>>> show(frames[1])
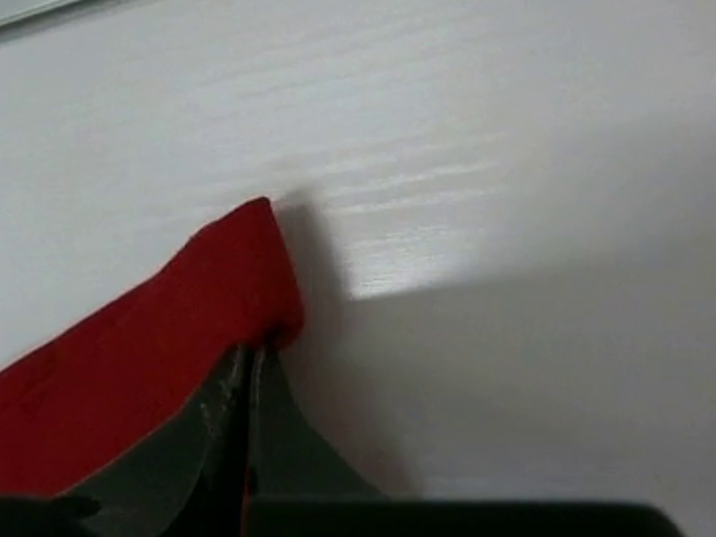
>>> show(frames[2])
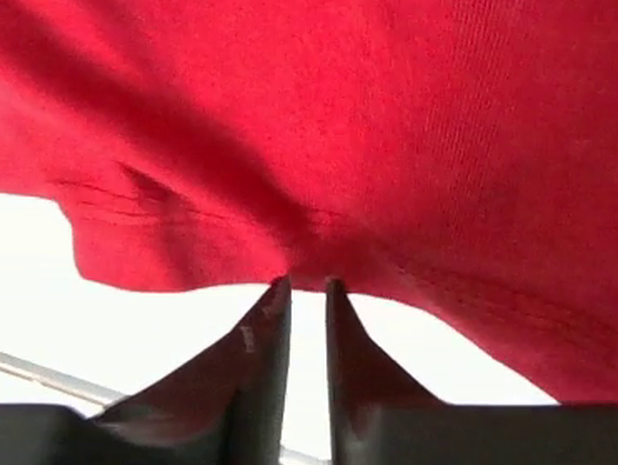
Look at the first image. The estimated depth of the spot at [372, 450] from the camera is 0.16m.
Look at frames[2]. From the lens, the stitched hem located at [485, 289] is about 0.14m away.
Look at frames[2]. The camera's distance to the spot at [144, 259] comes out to 0.18m.
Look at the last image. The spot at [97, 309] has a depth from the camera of 0.24m.
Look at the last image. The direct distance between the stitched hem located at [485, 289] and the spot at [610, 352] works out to 0.03m.
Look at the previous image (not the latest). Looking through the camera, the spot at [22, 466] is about 0.18m away.
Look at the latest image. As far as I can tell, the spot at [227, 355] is 0.10m from the camera.
